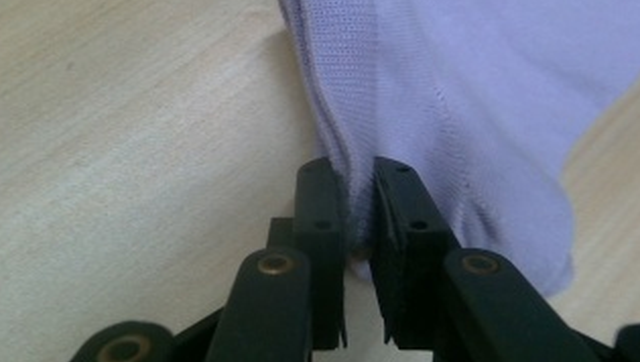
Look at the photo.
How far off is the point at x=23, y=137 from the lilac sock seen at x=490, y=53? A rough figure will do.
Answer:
approximately 13 centimeters
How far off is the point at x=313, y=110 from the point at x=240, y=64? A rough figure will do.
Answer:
approximately 3 centimeters
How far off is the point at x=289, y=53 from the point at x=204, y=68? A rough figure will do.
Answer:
approximately 2 centimeters
